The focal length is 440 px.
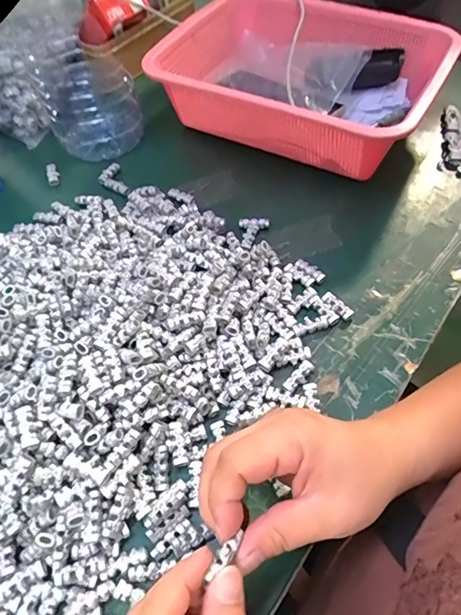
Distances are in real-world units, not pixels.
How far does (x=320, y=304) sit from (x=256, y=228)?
106 millimetres

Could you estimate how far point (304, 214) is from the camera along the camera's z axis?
451 millimetres

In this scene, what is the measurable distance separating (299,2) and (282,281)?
1.172ft

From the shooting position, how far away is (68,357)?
1.053 feet

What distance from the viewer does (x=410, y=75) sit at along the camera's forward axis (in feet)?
1.723

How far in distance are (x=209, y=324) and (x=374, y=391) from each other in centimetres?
13.8

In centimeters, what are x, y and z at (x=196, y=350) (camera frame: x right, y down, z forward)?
(-2.6, 3.3, 34.2)

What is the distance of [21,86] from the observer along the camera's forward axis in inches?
20.47

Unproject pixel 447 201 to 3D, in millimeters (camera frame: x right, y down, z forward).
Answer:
(223, -109, 455)

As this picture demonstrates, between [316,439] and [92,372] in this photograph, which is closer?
[316,439]

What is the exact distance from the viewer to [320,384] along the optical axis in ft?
1.127

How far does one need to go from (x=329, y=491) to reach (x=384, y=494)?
34 mm

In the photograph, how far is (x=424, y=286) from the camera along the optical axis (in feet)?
1.288

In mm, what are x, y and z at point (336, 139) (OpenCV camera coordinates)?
(100, -158, 416)

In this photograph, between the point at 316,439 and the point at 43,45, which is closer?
the point at 316,439

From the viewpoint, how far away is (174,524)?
0.944ft

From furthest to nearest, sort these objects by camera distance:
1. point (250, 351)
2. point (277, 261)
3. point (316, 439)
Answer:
point (277, 261) > point (250, 351) > point (316, 439)

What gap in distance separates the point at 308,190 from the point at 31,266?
28.1 cm

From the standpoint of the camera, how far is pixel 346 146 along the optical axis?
1.388 feet

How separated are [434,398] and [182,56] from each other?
1.515 ft

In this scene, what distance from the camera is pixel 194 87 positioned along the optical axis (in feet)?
1.508

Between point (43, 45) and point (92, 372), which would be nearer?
point (92, 372)

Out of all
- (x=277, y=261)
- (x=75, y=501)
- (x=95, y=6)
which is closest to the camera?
(x=75, y=501)
